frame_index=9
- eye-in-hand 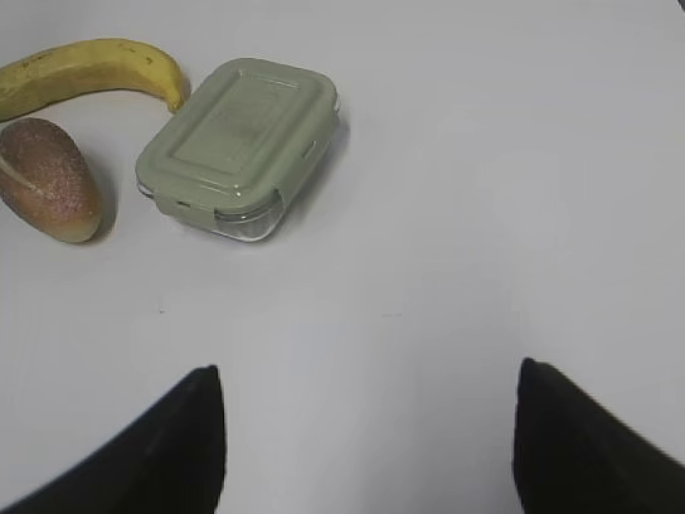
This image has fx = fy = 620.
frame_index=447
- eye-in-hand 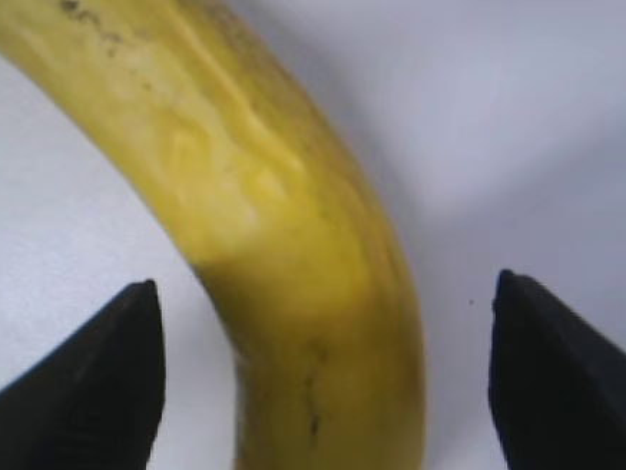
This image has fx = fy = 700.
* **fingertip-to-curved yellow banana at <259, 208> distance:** 27 mm.
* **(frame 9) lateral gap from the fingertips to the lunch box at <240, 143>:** Left: 78 mm.
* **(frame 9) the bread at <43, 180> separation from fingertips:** 368 mm.
